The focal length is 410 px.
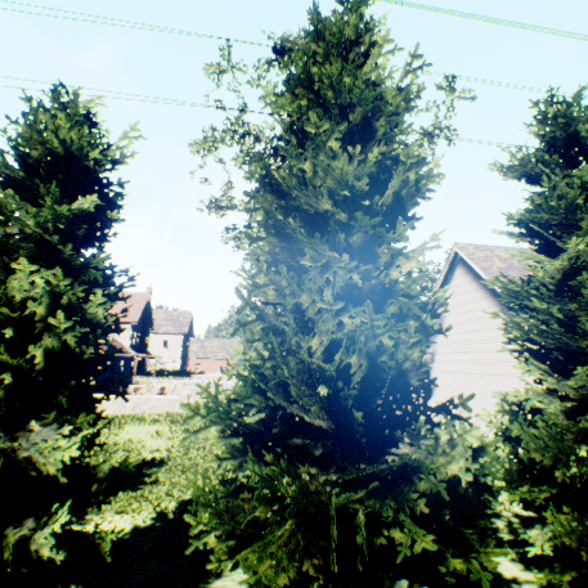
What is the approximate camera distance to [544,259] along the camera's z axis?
884 cm

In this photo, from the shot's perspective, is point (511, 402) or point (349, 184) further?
point (511, 402)

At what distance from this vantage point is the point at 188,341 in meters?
76.1

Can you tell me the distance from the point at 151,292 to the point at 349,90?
173 feet

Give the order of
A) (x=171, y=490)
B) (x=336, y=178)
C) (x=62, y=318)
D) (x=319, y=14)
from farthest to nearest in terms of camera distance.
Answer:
(x=171, y=490) → (x=319, y=14) → (x=336, y=178) → (x=62, y=318)

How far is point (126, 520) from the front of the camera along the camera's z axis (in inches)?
427

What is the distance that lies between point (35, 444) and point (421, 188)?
23.9 feet

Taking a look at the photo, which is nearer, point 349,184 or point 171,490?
point 349,184

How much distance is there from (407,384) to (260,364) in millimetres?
2495

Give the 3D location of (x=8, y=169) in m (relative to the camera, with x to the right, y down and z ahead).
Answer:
(-4.79, -2.13, 7.09)

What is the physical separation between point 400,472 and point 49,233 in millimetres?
6927

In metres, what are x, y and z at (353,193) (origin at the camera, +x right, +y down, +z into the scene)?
(1.05, -1.78, 7.08)

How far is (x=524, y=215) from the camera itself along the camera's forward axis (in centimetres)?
895

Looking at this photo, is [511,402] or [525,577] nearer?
[511,402]

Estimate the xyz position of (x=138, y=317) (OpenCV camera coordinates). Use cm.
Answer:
(-1871, 258, 5132)

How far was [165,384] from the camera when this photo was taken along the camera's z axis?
3598 cm

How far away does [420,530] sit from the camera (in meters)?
5.64

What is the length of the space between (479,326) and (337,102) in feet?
61.2

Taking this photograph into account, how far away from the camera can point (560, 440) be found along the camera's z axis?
7647 mm

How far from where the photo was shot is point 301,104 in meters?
7.96

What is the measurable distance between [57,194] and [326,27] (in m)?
6.16

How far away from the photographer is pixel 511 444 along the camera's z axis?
9.52m

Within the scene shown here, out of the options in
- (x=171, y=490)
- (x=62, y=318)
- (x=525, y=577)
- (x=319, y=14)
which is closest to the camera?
(x=62, y=318)
